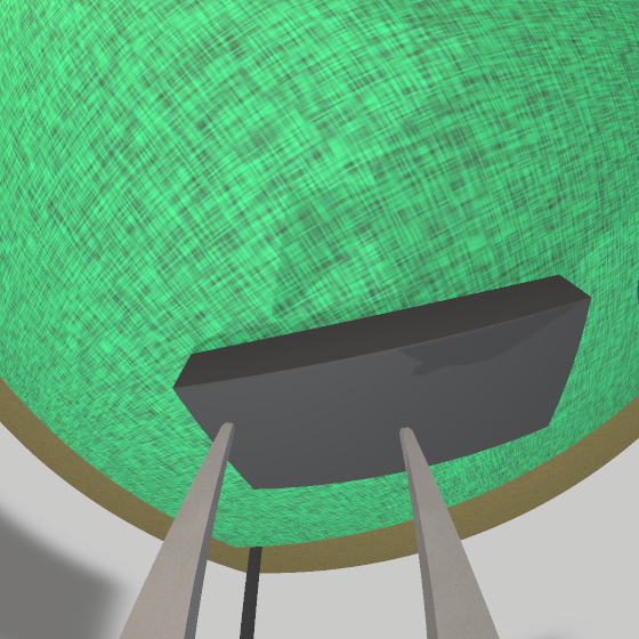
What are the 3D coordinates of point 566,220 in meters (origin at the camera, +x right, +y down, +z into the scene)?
(0.136, -0.054, 0.113)

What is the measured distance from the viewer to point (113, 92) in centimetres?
8.3

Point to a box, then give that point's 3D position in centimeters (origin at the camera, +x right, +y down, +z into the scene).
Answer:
[390, 382], at (3.2, 2.8, 12.6)

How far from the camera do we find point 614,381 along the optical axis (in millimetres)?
181

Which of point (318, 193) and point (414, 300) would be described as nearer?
point (318, 193)

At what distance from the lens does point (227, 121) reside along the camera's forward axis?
0.10 m

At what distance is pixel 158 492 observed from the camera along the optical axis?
0.27 metres

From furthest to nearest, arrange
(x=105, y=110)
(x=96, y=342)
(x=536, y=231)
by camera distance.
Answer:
(x=96, y=342) → (x=536, y=231) → (x=105, y=110)

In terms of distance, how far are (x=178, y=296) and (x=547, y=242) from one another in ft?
0.65

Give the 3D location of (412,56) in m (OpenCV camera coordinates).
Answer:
(0.038, -0.109, 0.081)

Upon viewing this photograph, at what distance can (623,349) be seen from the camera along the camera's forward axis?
160 millimetres

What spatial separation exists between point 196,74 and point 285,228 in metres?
0.08

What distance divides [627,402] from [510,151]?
360 mm

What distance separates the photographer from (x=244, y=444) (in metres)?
0.15

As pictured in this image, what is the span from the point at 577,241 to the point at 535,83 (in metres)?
0.09

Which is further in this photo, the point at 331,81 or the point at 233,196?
the point at 233,196

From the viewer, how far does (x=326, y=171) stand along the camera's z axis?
10.9 centimetres

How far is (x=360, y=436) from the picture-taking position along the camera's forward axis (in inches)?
5.77
